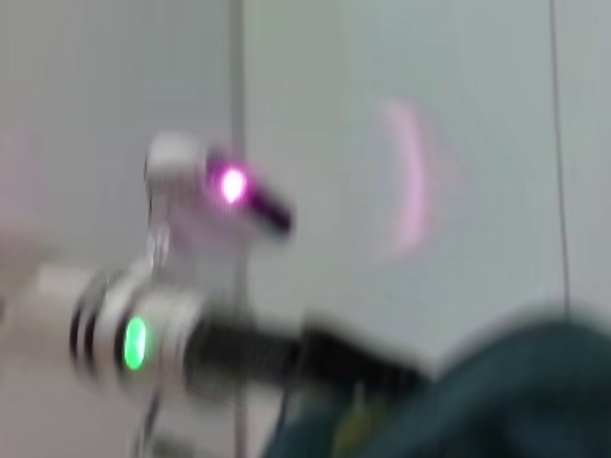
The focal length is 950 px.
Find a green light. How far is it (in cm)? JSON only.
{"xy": [134, 341], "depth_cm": 48.7}
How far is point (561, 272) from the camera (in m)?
0.83
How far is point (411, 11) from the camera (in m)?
1.03
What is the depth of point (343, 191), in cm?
121.3
